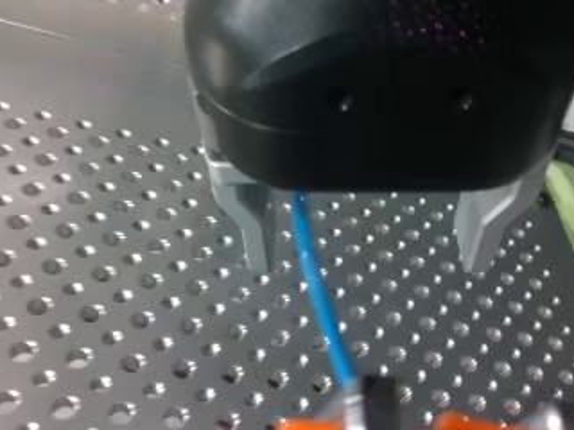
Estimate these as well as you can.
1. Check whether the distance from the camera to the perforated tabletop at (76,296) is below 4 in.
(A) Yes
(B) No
(B)
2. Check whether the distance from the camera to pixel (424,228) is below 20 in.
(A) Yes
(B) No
(A)
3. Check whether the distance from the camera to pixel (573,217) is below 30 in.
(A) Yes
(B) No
(A)
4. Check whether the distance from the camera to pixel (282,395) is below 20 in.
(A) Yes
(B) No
(A)
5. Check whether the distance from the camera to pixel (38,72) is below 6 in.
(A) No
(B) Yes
(A)
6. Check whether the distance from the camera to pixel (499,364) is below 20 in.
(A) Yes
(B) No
(A)
